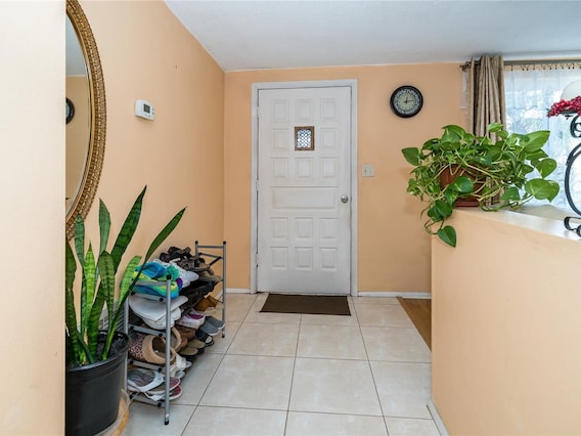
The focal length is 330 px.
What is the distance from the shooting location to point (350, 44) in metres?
2.79

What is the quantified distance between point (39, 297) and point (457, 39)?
3.21 m

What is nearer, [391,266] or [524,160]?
[524,160]

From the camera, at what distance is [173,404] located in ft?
5.27

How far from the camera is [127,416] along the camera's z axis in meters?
1.05

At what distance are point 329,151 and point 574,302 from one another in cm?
277

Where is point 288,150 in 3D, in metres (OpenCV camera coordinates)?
(-0.01, -0.68, 3.33)

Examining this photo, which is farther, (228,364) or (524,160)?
(228,364)

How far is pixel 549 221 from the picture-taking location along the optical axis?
92 centimetres

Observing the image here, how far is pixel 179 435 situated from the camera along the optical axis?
4.59ft

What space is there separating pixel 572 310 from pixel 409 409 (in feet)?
3.76

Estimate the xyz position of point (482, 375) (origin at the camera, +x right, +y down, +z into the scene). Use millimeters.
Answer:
(620, 507, 1050)

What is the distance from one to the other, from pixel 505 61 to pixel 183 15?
285cm

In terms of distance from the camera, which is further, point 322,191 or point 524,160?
point 322,191

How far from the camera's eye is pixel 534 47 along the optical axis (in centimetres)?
283

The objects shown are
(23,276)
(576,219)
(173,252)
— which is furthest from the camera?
(173,252)

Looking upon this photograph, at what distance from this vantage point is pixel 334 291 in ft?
11.0

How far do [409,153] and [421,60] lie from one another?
7.62 feet

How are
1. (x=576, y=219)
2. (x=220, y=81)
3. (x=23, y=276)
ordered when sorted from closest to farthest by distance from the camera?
(x=23, y=276)
(x=576, y=219)
(x=220, y=81)

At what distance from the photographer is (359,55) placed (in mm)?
3011

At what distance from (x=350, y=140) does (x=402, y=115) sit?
0.55 m

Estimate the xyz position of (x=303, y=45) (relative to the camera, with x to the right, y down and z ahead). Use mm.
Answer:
(111, -1471, 2801)

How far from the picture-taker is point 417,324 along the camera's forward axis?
2.55 metres
